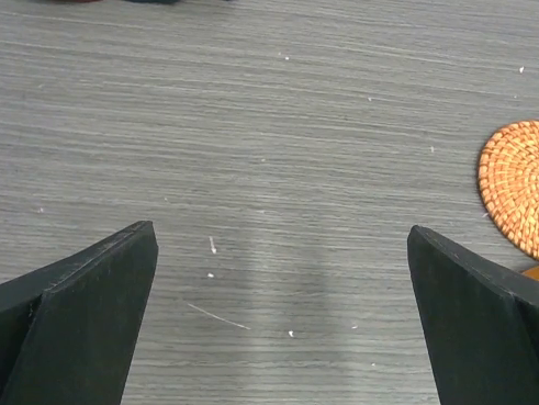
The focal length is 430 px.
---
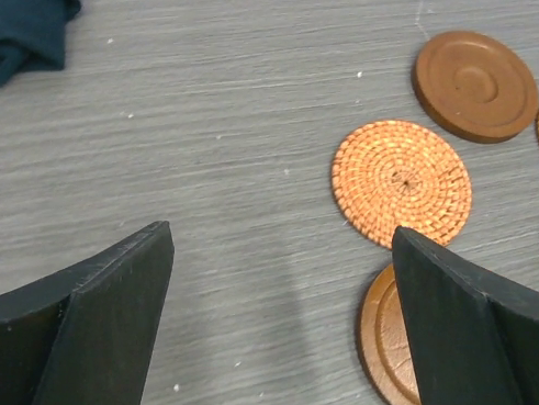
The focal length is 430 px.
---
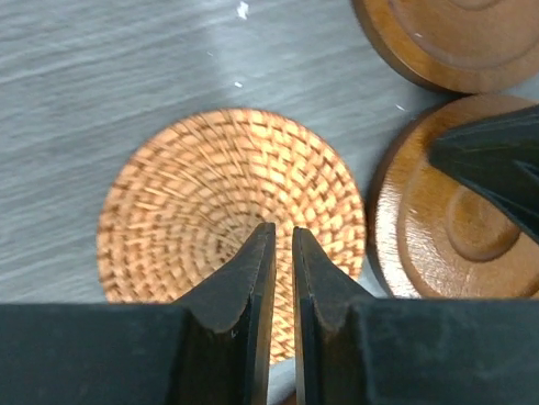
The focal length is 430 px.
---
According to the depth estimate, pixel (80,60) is 15.5 cm from the camera.
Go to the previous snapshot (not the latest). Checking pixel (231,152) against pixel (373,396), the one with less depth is pixel (373,396).
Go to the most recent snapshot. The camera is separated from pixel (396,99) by 18.0 cm.
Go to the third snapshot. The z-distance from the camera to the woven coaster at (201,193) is 16.7 cm.
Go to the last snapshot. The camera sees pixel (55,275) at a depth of 16.6 cm.
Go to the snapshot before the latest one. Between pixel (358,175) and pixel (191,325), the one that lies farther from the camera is pixel (358,175).
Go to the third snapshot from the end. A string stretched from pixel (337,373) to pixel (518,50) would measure 28.3 cm.
